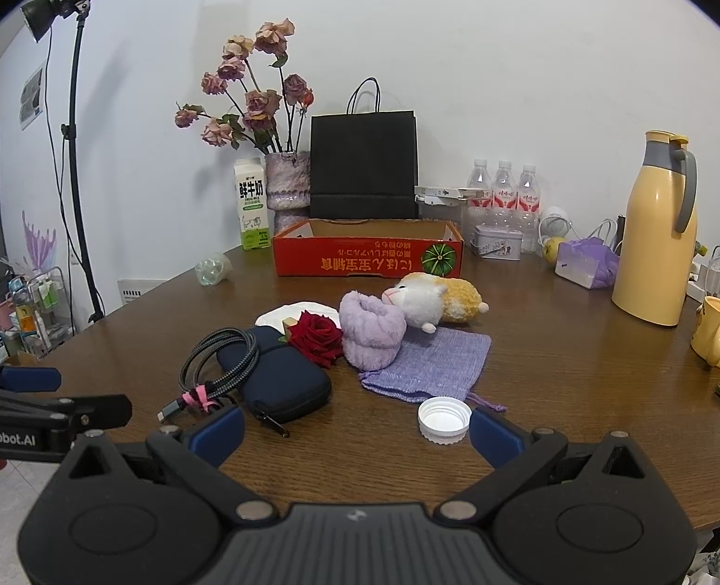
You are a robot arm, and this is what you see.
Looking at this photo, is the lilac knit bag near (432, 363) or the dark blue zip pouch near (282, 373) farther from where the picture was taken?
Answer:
The lilac knit bag sits farther back.
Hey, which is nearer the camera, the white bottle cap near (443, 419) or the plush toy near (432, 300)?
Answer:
That would be the white bottle cap.
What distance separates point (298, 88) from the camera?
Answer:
About 66.5 centimeters.
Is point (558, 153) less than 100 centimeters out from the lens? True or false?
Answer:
True
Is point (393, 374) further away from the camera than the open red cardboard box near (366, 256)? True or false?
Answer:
False
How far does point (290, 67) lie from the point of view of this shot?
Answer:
Close to 81.8 centimeters.
